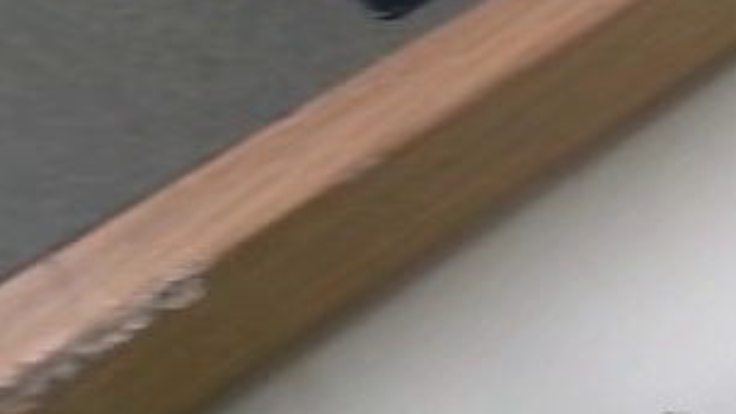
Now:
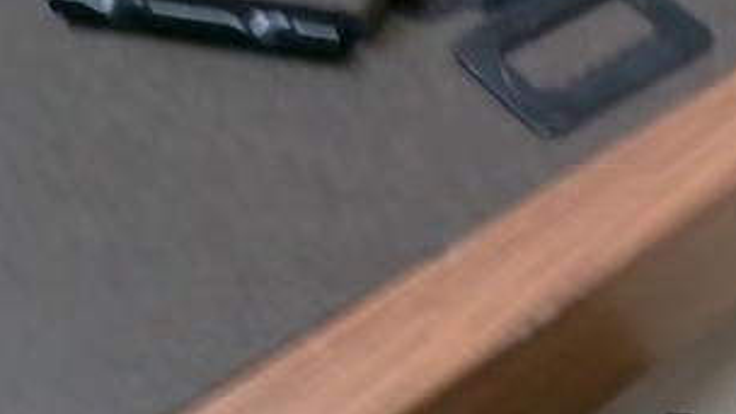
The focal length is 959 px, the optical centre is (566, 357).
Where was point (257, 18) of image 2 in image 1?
moved
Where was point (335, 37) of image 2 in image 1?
moved
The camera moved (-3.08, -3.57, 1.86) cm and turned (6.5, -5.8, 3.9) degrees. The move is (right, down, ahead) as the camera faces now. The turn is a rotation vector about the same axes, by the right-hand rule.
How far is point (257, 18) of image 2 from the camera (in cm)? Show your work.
In image 1: it moved, so can't triangulate
Depth by eye ≈ 10.0 cm
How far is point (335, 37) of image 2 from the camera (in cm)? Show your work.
In image 1: it moved, so can't triangulate
Depth by eye ≈ 9.9 cm
